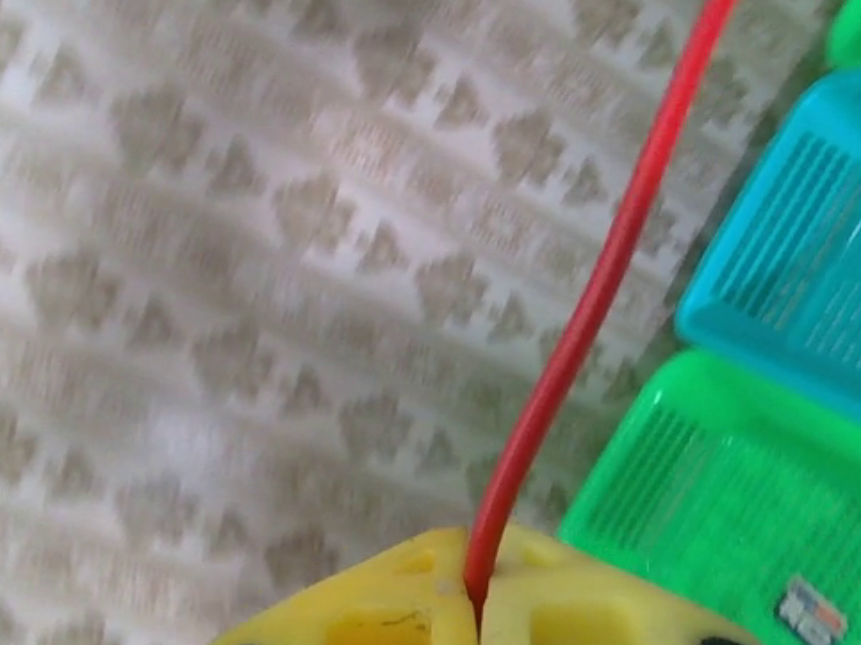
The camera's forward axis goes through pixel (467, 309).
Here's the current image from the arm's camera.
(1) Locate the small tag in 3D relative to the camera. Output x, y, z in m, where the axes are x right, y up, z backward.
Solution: (0.245, -0.219, -0.501)
